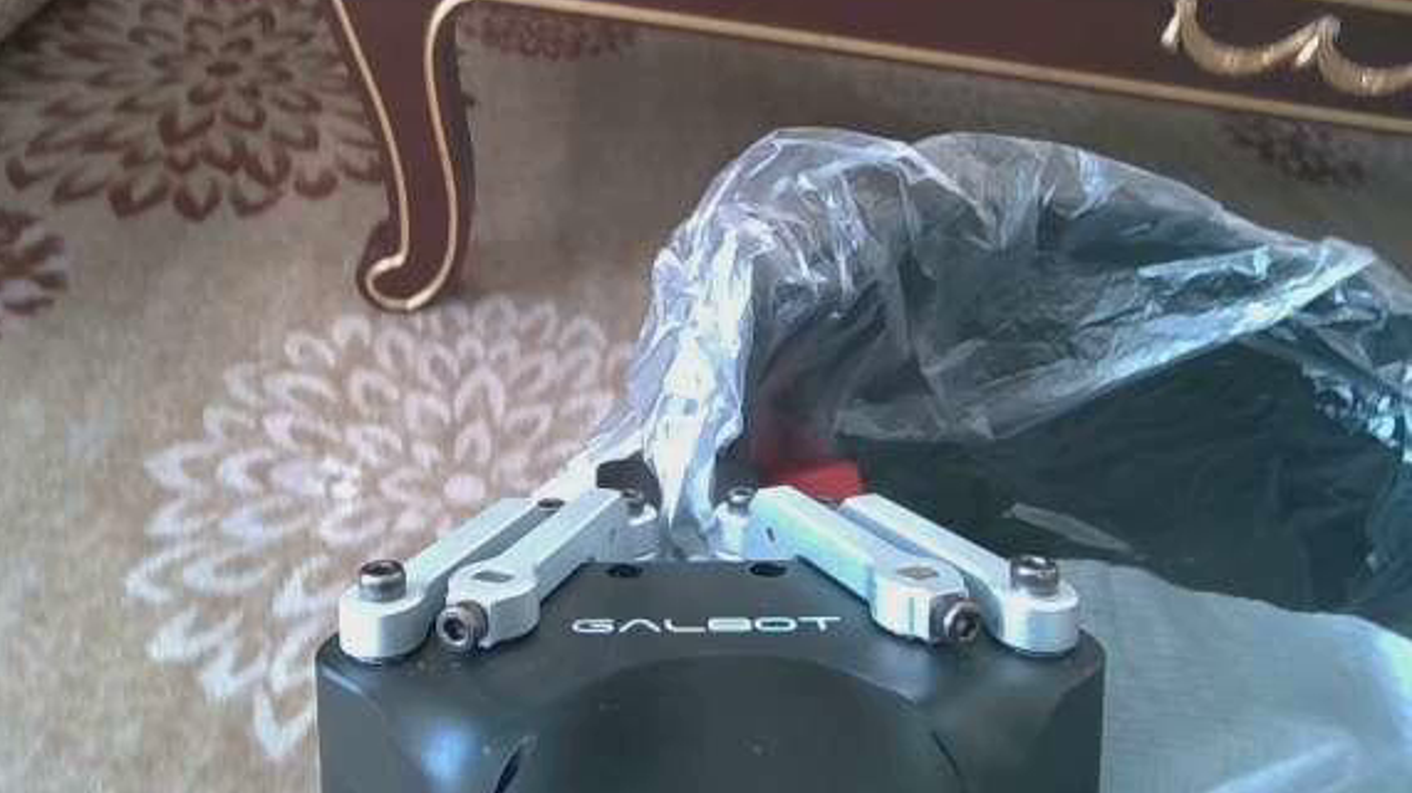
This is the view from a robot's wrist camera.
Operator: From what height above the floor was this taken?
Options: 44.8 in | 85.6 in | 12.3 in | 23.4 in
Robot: 23.4 in
